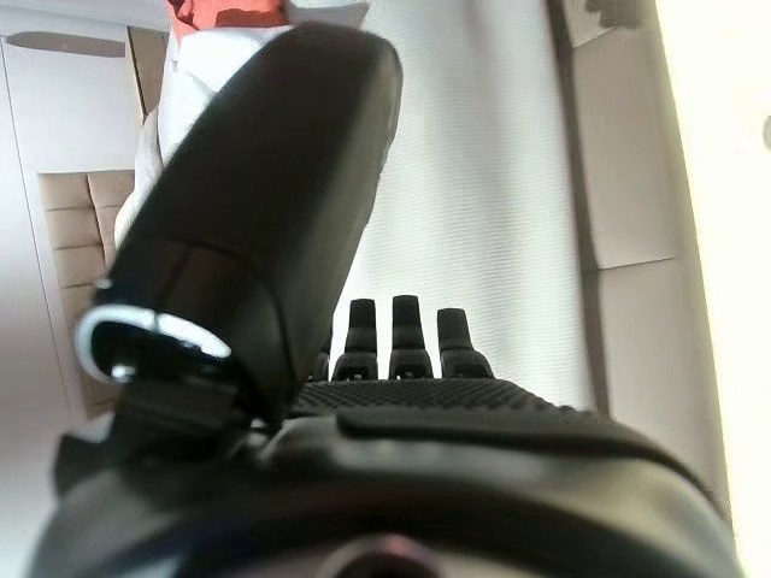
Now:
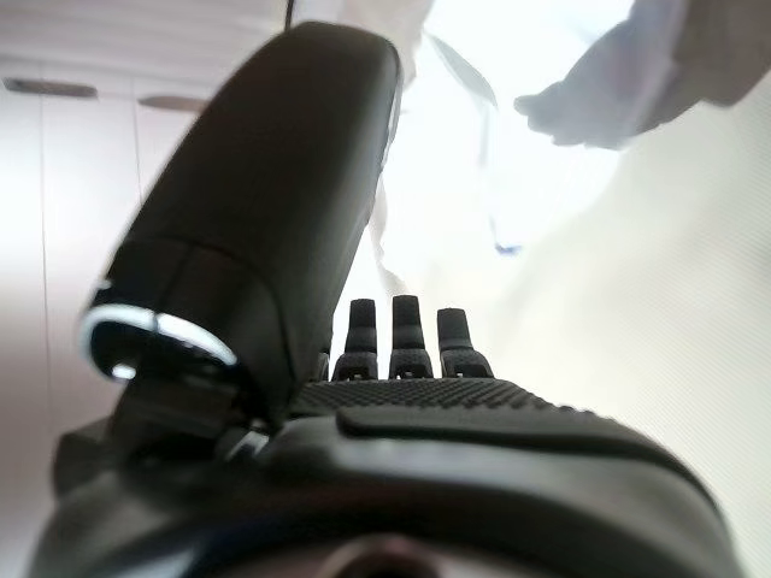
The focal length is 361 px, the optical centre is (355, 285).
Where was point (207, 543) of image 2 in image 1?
on the gripper
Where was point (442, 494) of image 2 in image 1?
on the gripper
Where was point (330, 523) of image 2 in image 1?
on the gripper
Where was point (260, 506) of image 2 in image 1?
on the gripper
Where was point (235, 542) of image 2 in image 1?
on the gripper
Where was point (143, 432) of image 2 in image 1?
on the gripper
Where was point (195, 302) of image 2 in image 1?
on the gripper
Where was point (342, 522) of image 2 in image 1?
on the gripper
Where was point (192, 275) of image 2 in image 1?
on the gripper
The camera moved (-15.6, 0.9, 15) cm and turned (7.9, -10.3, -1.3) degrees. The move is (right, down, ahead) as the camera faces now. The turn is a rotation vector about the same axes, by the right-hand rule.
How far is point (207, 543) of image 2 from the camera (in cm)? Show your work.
Same point in image 1: it moves with the camera, so can't triangulate
Depth ≈ 4.5 cm
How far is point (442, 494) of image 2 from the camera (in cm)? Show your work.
Same point in image 1: it moves with the camera, so can't triangulate
Depth ≈ 4.7 cm
